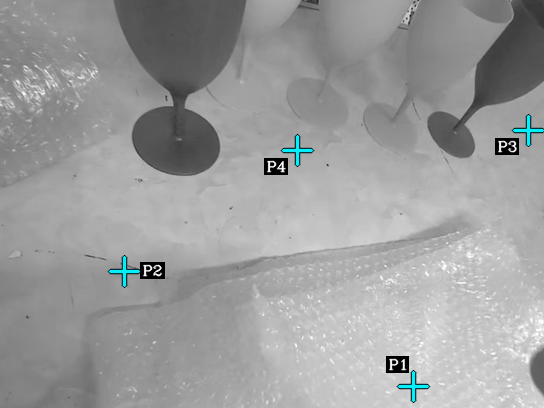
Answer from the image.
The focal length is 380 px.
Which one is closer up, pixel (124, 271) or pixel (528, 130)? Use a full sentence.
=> Weighing pixel (124, 271) against pixel (528, 130) for camera distance, the nearer is pixel (124, 271).
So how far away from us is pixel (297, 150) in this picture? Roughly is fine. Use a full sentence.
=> Pixel (297, 150) appears at a camera distance of 416mm.
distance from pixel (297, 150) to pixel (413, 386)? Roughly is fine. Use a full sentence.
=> The distance of pixel (297, 150) from pixel (413, 386) is about 247mm.
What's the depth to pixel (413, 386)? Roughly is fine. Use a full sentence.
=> Measured from the camera, pixel (413, 386) is 292mm away.
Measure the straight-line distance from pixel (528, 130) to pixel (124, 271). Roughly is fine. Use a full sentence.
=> The distance separating pixel (528, 130) and pixel (124, 271) is roughly 603mm.
